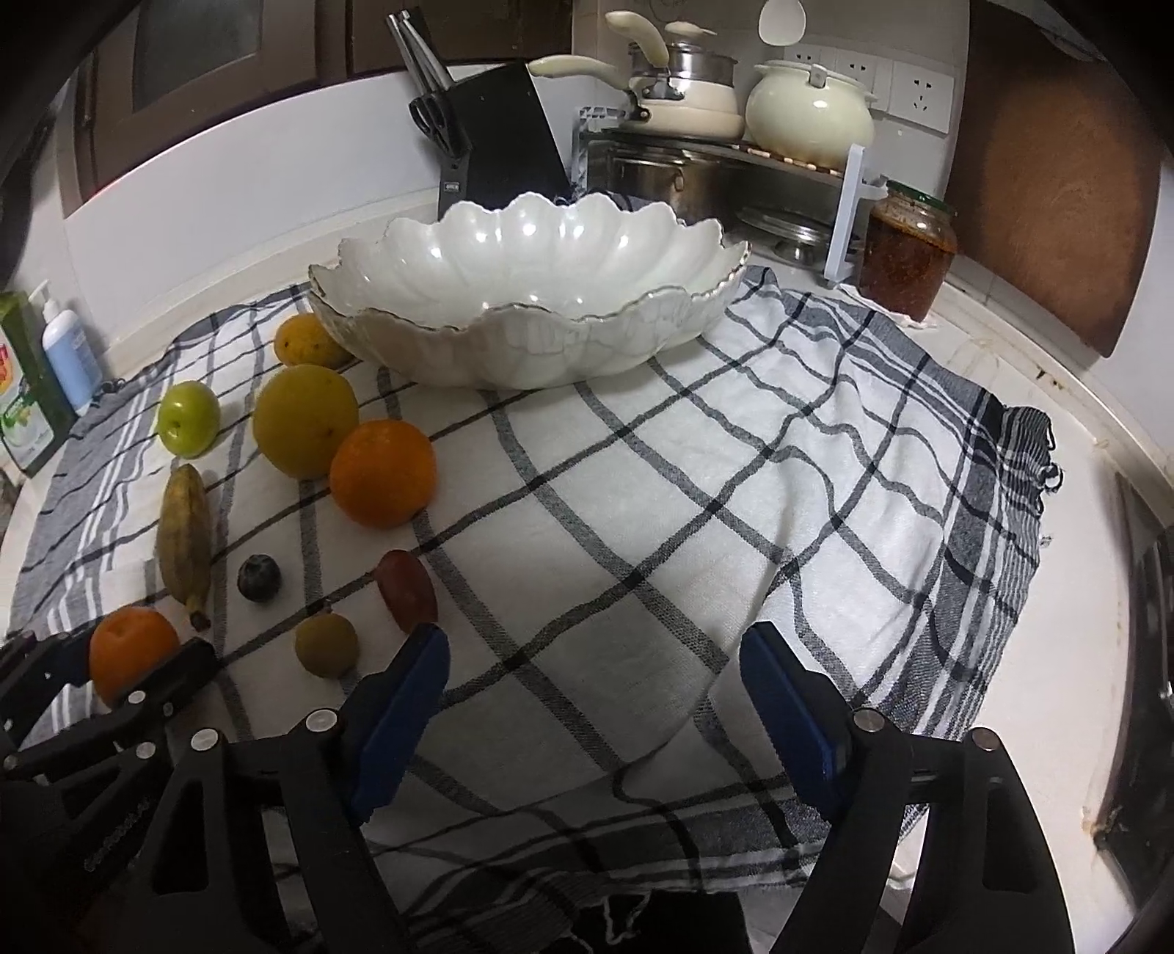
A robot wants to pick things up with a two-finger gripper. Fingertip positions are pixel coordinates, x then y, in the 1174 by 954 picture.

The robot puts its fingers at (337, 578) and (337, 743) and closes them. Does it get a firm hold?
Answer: Yes

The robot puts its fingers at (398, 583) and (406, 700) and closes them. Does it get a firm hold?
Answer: No

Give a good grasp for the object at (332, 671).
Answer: [[331, 605], [337, 708]]

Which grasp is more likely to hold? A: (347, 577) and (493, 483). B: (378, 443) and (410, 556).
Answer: B

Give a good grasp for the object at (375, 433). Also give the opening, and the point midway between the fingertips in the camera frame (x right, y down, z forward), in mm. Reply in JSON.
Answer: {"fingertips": [[329, 523], [448, 456]], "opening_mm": 61, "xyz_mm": [-88, -7, 180]}

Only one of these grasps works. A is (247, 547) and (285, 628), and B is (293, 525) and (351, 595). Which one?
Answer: A

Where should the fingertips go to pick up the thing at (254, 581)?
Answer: [[232, 620], [295, 548]]

